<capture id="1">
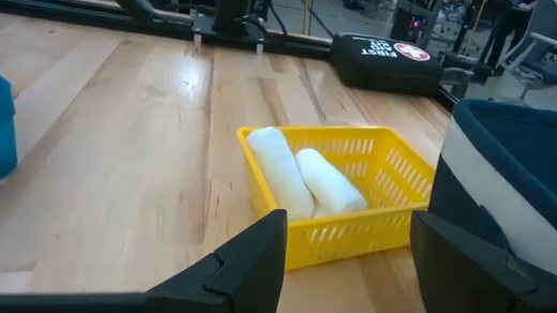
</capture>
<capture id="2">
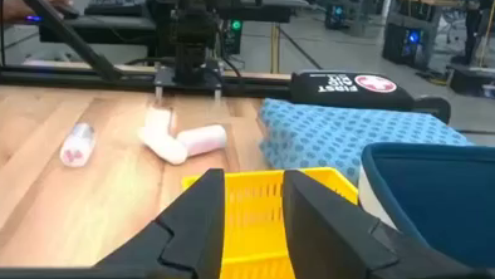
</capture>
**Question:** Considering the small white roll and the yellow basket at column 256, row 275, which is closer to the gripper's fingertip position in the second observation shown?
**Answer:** yellow basket

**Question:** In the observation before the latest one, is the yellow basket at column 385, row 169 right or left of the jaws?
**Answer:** right

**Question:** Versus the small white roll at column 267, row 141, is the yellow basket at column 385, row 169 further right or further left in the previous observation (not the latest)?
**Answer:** right

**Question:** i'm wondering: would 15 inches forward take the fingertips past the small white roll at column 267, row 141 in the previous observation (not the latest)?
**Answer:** yes

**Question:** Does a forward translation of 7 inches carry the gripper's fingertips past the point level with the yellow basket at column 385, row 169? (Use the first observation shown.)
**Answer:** no

